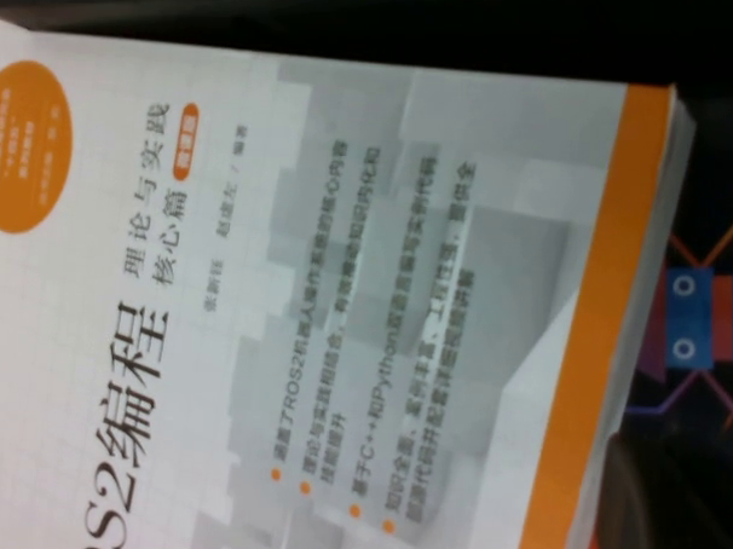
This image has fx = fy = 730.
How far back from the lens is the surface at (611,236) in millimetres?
117mm

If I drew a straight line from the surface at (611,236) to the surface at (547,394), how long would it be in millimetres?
27mm

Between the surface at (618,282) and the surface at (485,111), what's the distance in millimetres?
36mm

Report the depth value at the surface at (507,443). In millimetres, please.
120mm

